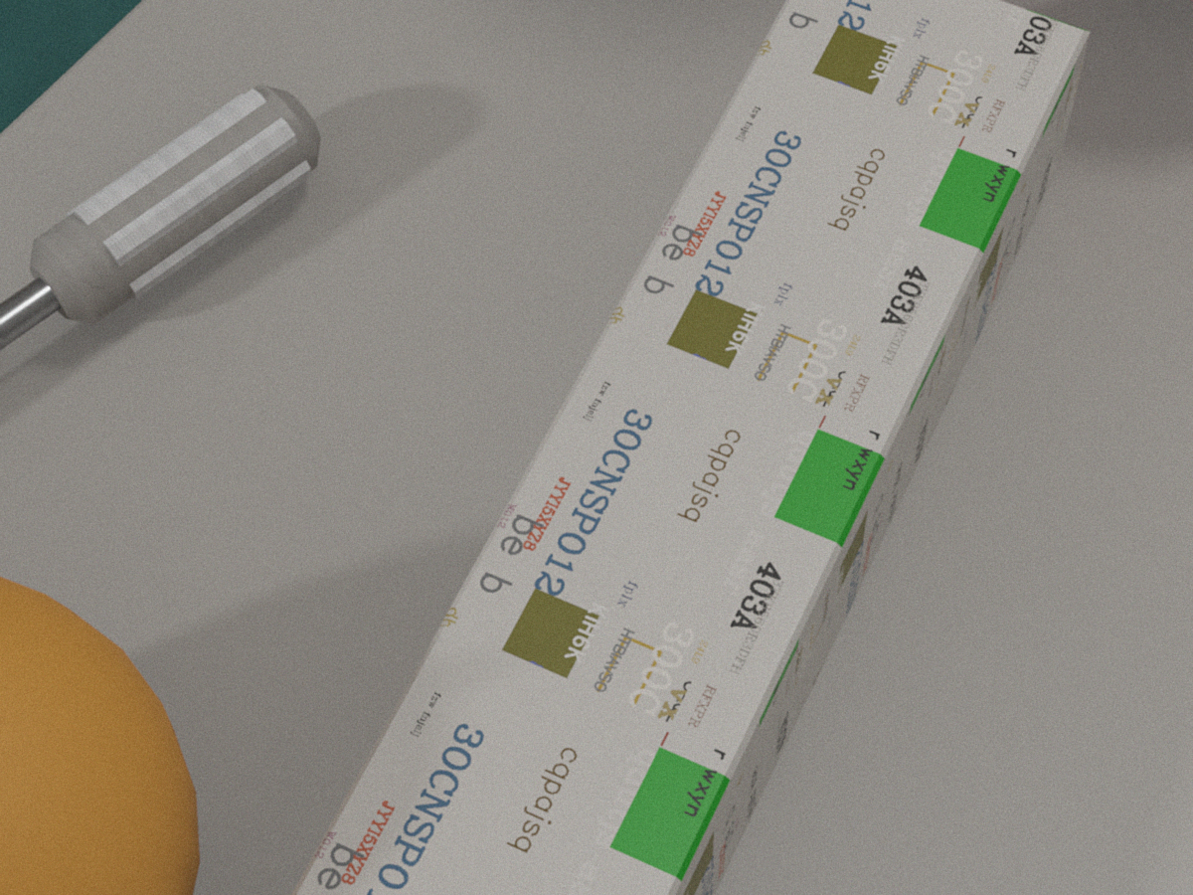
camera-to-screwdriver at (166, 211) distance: 0.398m
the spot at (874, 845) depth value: 0.363m
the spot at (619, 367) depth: 0.357m
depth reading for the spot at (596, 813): 0.326m
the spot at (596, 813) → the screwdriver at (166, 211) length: 0.129m
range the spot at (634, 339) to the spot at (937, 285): 0.044m
